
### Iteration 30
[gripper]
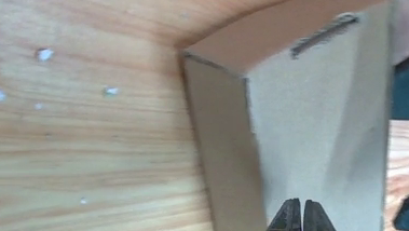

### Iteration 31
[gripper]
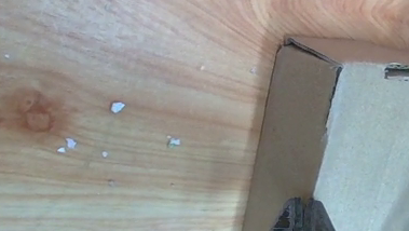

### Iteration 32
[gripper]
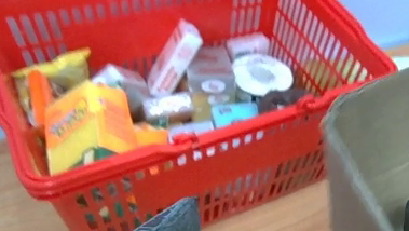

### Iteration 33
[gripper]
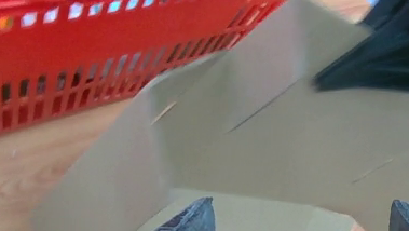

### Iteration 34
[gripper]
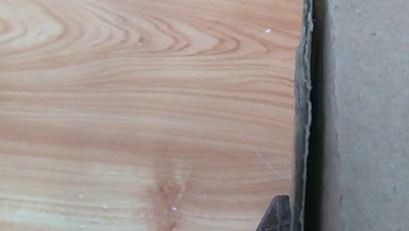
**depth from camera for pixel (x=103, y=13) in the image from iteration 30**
13.6 cm

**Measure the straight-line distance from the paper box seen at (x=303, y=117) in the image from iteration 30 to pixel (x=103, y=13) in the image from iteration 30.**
6.7 cm

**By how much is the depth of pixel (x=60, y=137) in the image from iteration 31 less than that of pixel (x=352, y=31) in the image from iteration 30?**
3.2 cm

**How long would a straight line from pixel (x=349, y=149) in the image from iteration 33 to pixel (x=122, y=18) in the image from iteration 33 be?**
22.5 cm

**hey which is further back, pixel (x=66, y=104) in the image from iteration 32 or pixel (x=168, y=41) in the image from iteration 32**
pixel (x=168, y=41) in the image from iteration 32

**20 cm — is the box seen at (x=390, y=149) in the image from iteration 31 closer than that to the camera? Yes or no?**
yes

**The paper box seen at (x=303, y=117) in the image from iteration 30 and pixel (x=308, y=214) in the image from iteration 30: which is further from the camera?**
the paper box seen at (x=303, y=117) in the image from iteration 30

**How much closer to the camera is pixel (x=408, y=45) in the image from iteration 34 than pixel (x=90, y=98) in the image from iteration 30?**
6.6 cm

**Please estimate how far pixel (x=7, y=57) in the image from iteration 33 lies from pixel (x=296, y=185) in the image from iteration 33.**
27.2 cm

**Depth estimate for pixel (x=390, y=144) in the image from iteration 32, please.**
13.9 cm

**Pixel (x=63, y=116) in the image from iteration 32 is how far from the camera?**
57.8 cm

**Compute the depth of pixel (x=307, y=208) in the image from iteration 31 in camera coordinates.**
13.1 cm

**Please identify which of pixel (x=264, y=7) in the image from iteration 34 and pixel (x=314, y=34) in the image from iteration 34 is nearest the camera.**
pixel (x=314, y=34) in the image from iteration 34

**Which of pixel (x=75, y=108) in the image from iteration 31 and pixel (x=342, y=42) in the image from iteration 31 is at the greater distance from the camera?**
pixel (x=342, y=42) in the image from iteration 31

